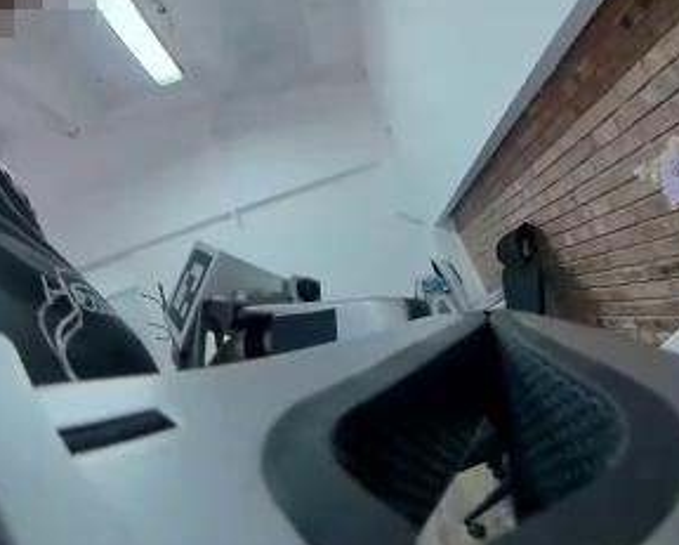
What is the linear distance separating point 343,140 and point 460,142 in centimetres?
185.3

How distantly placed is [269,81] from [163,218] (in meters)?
1.535

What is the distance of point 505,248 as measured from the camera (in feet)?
5.062

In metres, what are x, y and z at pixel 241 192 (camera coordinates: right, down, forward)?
(-0.854, -0.641, 3.188)

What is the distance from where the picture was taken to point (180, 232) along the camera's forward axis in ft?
10.537

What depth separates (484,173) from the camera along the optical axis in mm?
1731

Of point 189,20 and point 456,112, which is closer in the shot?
point 456,112

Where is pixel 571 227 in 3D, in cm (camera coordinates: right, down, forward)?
(83.0, -11.7, 112.6)

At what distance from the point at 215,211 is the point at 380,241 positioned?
4.654ft

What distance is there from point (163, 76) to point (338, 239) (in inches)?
69.62

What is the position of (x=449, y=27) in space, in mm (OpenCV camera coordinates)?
(355, -901, 1076)

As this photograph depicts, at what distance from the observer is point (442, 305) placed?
2324 mm

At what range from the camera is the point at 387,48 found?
6.750 ft

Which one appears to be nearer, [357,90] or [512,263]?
[512,263]

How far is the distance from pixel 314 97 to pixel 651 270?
317.6cm

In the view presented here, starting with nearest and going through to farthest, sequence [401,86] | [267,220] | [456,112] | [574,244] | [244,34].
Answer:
[574,244] → [456,112] → [401,86] → [244,34] → [267,220]

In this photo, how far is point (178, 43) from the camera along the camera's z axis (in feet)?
8.091

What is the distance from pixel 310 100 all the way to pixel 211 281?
3.374 meters

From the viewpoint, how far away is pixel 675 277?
70.5 centimetres

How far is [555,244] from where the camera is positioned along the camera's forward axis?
4.303 feet

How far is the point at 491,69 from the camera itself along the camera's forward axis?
36.13 inches

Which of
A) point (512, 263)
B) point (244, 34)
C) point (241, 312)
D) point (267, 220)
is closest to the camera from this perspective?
point (241, 312)
